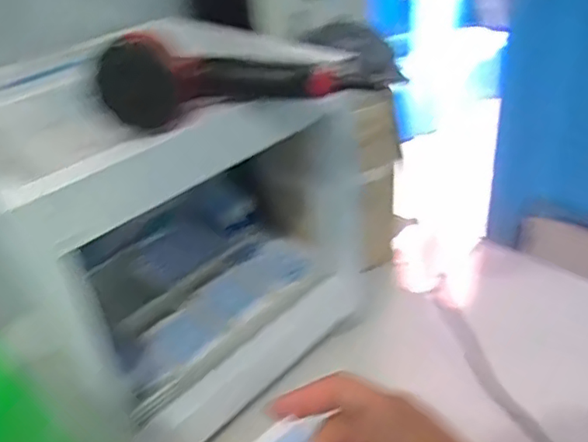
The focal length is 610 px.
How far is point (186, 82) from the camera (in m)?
0.468
